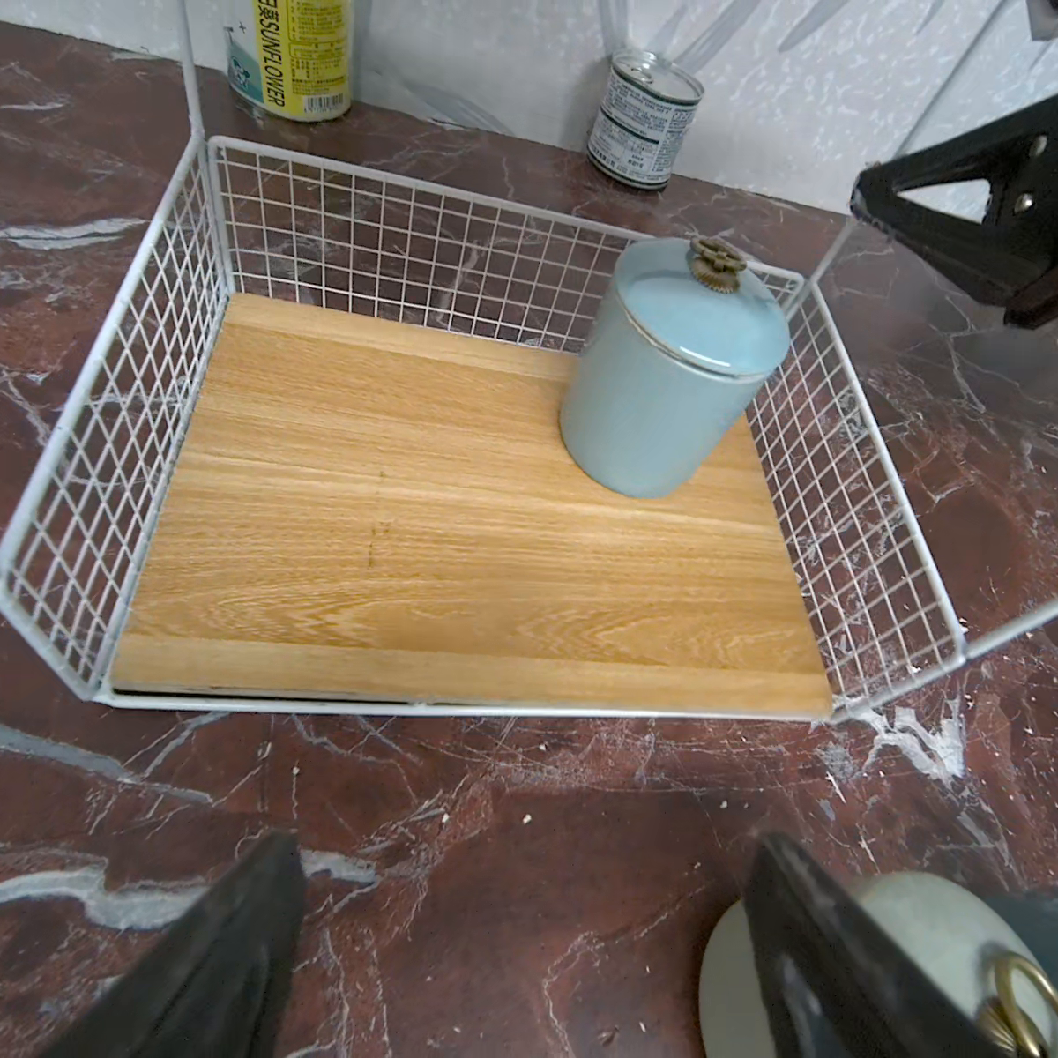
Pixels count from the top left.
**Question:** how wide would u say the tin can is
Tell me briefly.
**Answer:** Somewhere near 68mm.

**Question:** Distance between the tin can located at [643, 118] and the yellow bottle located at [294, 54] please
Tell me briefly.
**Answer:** Approximately 244mm.

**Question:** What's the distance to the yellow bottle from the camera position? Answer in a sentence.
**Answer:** The camera is 375mm from the yellow bottle.

